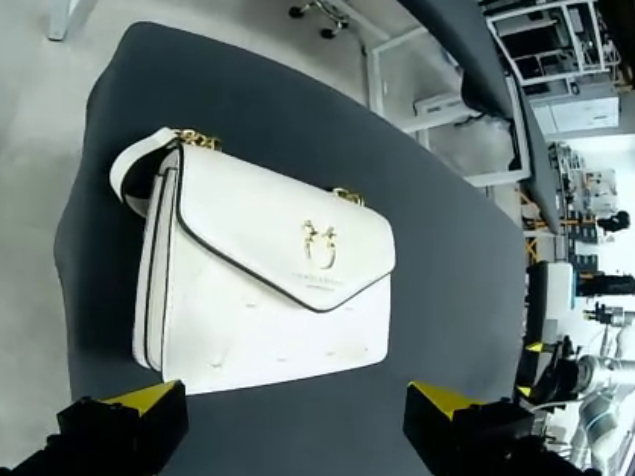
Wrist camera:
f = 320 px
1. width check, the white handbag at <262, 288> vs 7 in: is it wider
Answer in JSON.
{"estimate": false}
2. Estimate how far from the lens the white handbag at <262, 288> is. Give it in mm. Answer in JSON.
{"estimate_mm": 181}
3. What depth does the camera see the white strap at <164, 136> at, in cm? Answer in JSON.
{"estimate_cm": 17.2}
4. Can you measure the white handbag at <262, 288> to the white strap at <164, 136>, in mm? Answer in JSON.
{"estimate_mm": 111}
